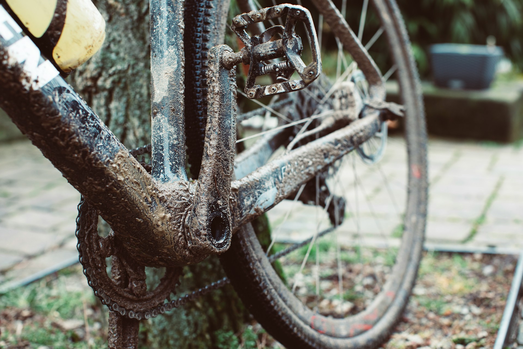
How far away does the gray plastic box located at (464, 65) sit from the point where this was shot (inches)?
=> It's about 131.3 in away.
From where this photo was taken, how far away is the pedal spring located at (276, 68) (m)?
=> Looks like 0.929 m.
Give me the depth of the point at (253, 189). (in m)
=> It's 1.035 m away.
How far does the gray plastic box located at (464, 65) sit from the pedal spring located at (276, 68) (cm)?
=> approx 258.6 cm
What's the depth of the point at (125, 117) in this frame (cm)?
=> 127.4 cm, roughly.
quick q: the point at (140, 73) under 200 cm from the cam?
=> Yes
